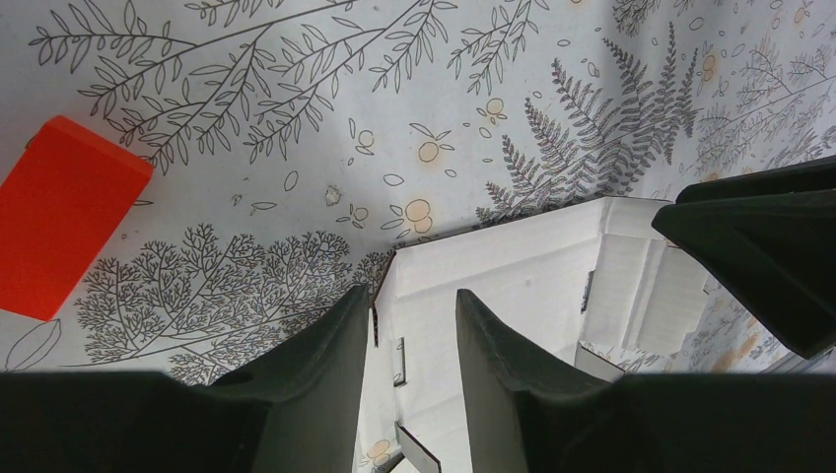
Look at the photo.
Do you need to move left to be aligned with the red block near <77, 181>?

Yes

